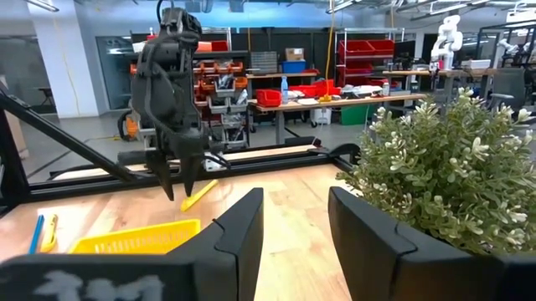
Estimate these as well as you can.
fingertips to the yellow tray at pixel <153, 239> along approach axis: 7.8 in
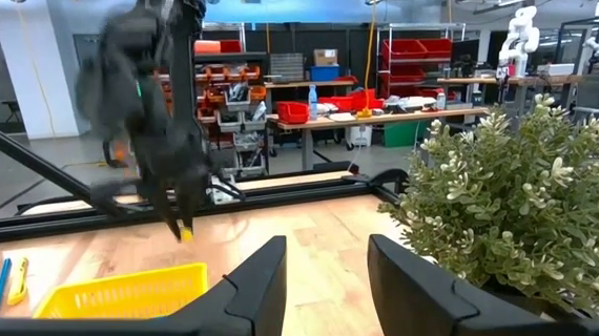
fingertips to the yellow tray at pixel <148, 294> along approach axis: 8.0 in
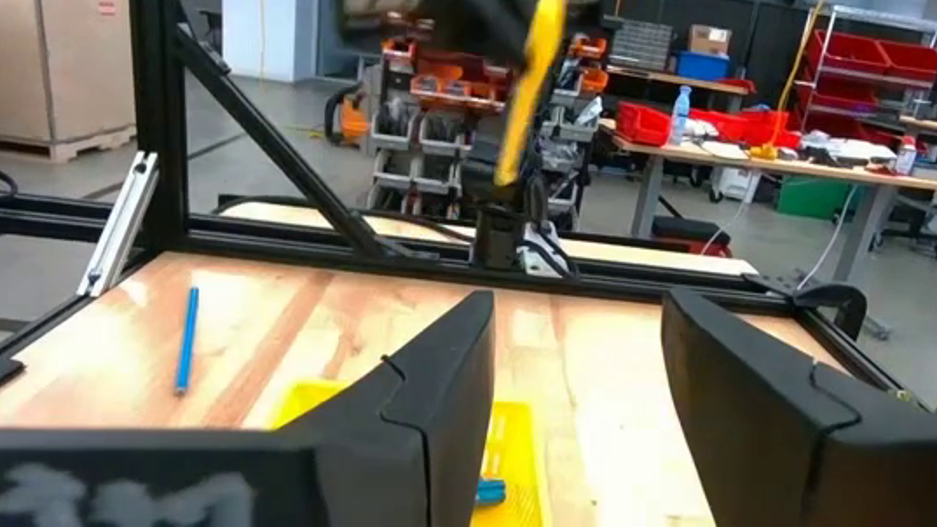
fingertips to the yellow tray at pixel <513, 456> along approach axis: 7.0 in
